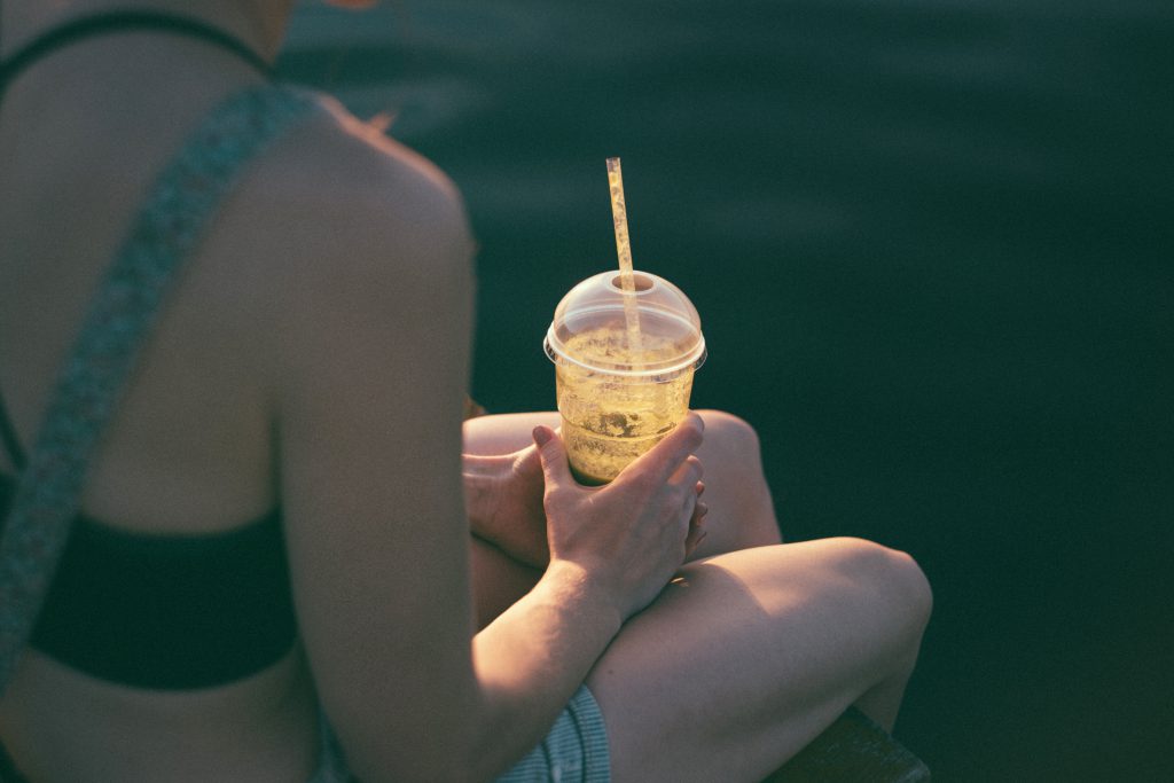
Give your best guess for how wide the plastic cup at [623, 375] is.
My estimate is 8.9 cm.
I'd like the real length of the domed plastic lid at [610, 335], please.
9.2 cm.
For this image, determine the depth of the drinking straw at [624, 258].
The camera is 101.9 cm from the drinking straw at [624, 258].
